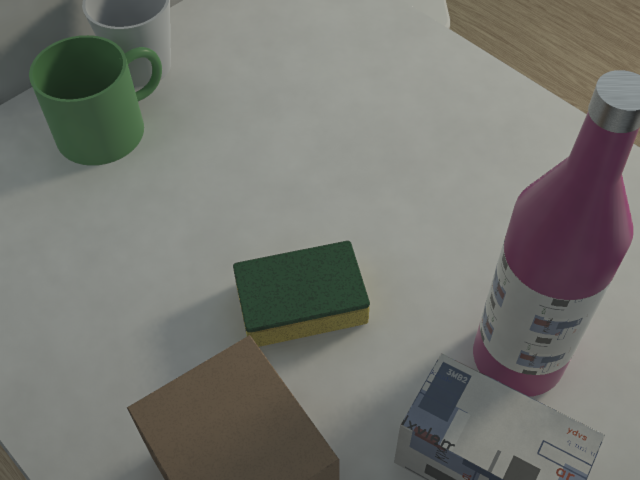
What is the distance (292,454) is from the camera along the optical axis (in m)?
0.530

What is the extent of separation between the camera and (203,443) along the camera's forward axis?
53.5 centimetres

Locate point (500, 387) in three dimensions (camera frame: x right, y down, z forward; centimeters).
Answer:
(12.8, 10.5, 57.7)

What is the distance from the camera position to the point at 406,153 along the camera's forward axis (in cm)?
80.3

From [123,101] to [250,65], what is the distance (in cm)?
17.1

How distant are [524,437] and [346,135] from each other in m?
0.374

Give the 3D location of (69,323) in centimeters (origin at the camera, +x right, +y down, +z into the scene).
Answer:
(-21.5, 7.2, 69.7)

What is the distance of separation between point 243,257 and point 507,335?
10.07 inches

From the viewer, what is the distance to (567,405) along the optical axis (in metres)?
0.647

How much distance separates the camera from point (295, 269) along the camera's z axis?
0.685m

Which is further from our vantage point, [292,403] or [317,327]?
[317,327]

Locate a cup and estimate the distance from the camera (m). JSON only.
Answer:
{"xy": [134, 35], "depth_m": 0.795}

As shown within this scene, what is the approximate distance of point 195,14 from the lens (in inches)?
36.63

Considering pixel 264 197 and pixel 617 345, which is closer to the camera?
pixel 617 345

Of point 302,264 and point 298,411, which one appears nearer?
point 298,411

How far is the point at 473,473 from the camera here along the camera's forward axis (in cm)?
55.5

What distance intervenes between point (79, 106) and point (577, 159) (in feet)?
1.509

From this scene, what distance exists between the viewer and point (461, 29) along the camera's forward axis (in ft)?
7.487

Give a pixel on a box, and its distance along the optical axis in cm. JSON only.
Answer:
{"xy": [489, 432], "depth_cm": 55.7}
